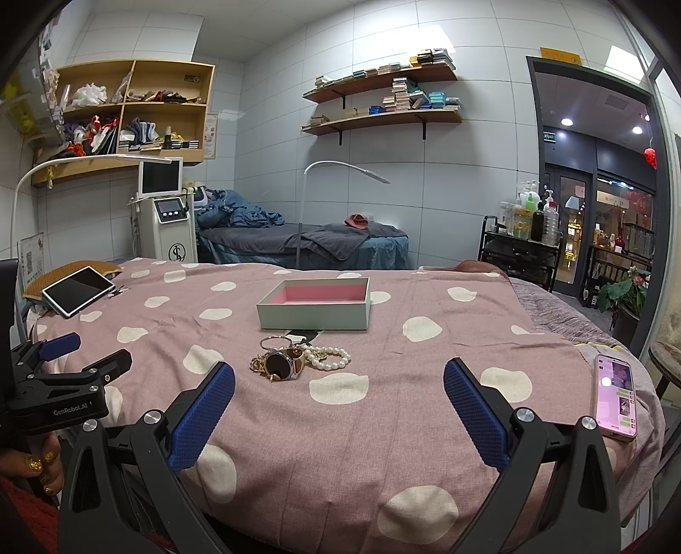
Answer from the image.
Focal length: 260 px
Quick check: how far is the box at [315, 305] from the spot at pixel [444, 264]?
133.7 centimeters
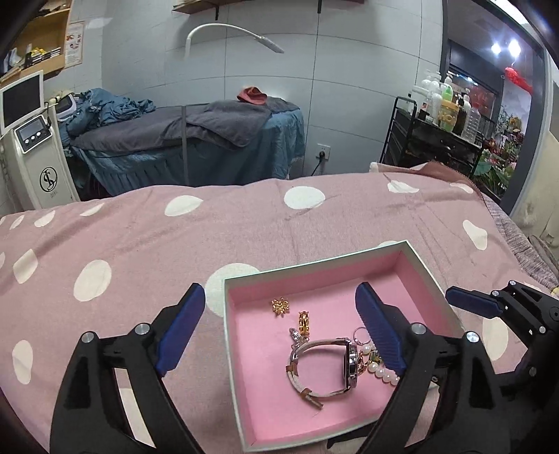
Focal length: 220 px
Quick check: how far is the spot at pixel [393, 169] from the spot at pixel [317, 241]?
32.2 centimeters
